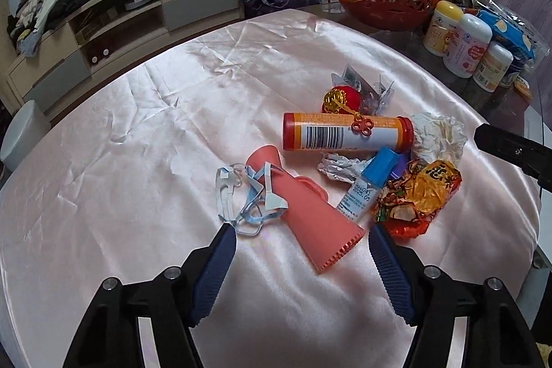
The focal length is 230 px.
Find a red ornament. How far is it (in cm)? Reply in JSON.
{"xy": [340, 95], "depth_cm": 19.6}
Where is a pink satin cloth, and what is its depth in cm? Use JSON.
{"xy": [114, 194], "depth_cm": 15.6}
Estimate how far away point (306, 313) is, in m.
0.126
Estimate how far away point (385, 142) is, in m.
0.161
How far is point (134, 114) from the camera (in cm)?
20.8
